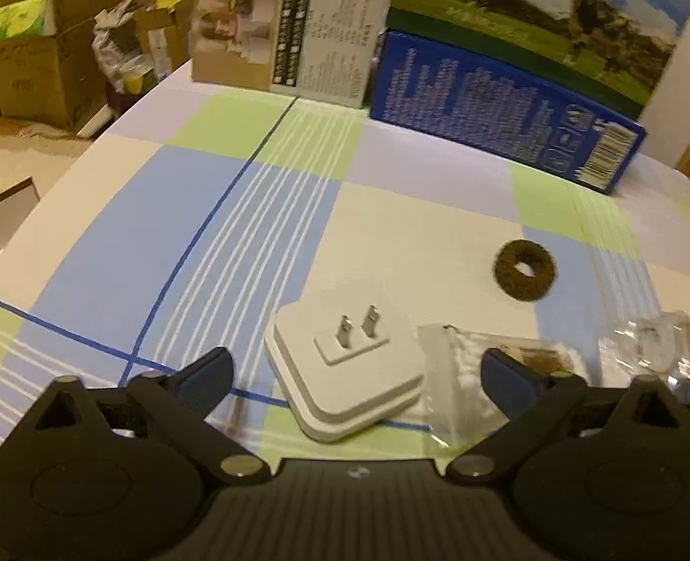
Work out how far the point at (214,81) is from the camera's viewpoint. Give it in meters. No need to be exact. 0.35
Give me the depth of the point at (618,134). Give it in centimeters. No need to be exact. 30
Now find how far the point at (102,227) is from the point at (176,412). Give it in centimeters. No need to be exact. 19
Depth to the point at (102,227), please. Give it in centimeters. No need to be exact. 22
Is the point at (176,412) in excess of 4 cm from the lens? Yep.
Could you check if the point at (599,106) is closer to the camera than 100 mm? Nope.
